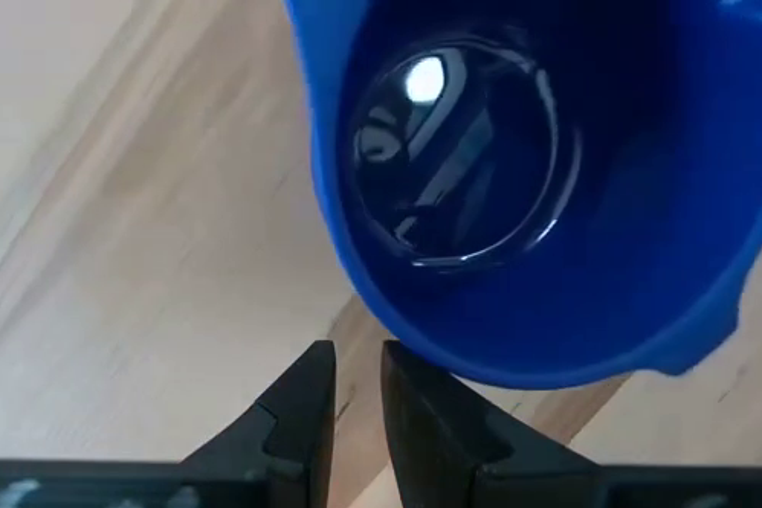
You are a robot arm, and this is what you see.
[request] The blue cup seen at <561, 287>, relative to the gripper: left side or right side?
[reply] Right
